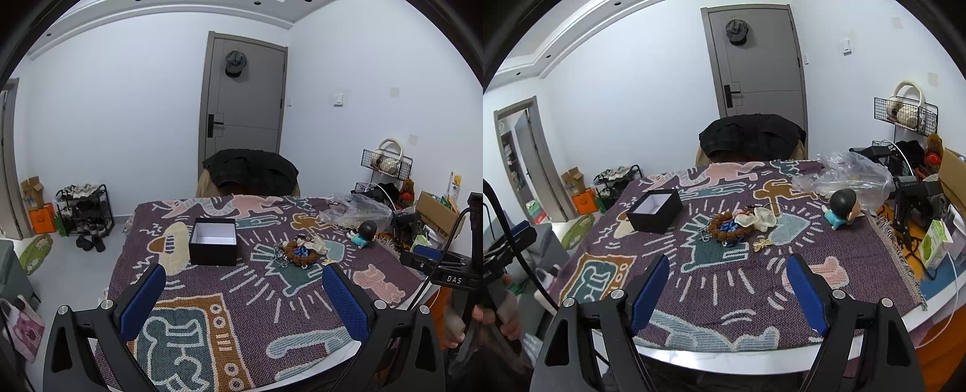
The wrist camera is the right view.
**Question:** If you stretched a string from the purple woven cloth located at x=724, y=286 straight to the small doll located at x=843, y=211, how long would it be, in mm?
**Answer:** Looks like 256 millimeters.

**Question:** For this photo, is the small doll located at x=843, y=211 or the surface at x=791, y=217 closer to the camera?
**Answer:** The small doll located at x=843, y=211 is closer to the camera.

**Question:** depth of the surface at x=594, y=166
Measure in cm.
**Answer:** Close to 196.2 centimeters.

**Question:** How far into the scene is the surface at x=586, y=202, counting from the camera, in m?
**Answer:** Estimated at 2.118 meters.

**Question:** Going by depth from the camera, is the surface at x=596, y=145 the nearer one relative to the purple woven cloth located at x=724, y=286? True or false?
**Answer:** false

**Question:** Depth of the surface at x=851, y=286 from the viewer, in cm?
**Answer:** Roughly 23.4 centimeters from the viewpoint.

